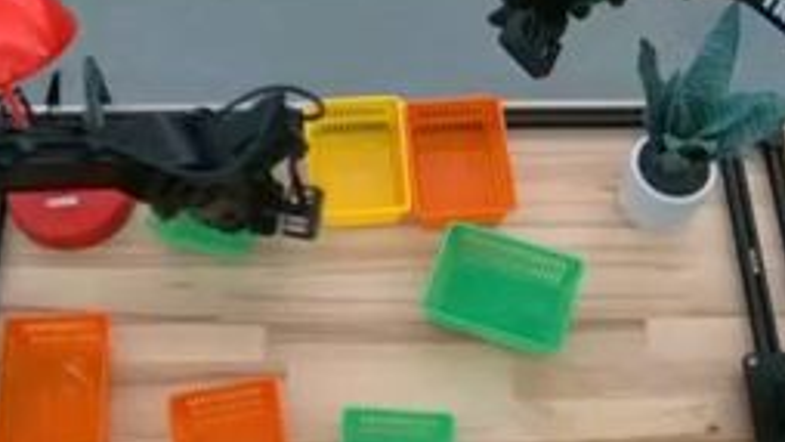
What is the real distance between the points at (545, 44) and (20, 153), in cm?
44.0
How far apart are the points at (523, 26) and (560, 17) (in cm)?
6.3
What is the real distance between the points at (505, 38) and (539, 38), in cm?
3.0
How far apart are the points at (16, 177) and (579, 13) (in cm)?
49.5
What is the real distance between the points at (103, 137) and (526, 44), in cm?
36.3
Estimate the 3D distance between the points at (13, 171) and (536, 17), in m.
0.45
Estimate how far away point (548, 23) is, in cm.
84.6
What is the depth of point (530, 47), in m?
0.83
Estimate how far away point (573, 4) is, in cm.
85.6
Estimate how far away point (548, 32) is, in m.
0.84
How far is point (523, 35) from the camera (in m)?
0.83
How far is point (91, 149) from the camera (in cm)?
79.8
